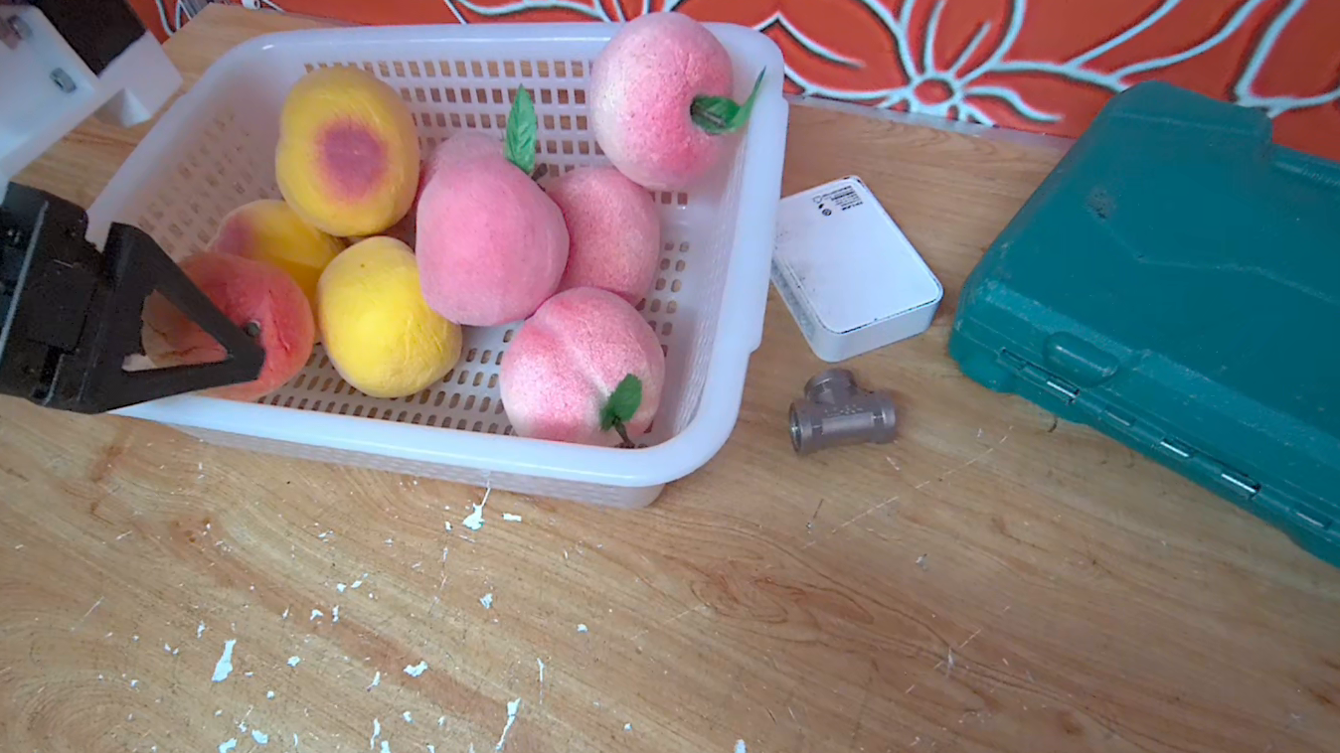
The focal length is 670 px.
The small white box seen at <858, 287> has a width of 7 cm.
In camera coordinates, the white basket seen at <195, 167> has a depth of 41 cm.
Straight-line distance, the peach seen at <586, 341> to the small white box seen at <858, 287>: 17 cm.
